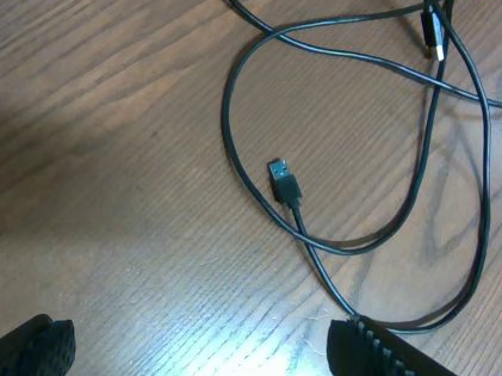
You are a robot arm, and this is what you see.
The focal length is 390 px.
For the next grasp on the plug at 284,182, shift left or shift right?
right
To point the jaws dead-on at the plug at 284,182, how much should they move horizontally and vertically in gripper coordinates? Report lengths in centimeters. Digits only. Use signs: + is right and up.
[5.6, -3.3]
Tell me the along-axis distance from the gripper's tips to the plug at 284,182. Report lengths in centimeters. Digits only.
17.5
